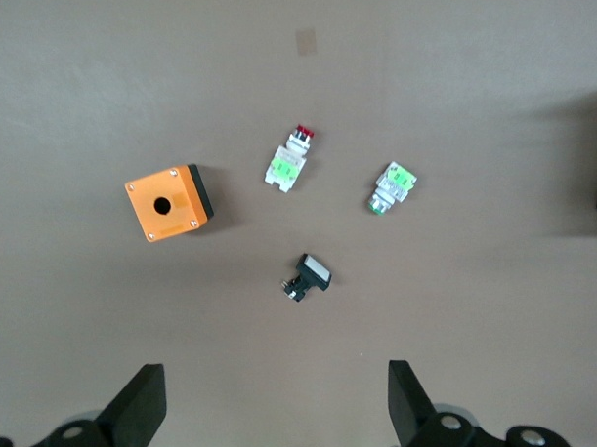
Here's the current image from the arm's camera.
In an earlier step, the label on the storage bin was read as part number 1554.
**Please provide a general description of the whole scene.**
Several small parts, which appear to be electrical components, lie spread out on a plain greyish surface viewed from above. They include an orange housing with a black base, two white parts with green areas, and a small black part with a light grey face. Two dark gripper fingers are visible at the bottom edge of the picture.

**Looking at this photo, what's the depth of pixel [225, 55]?**
47.5 cm

**Quick one: depth of the red cap located at [305, 132]?**
47.3 cm

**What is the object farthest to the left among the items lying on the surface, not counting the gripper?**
An orange box with a round hole

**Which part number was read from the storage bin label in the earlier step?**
Part number 1554

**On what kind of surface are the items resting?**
A plain greyish-beige flat surface

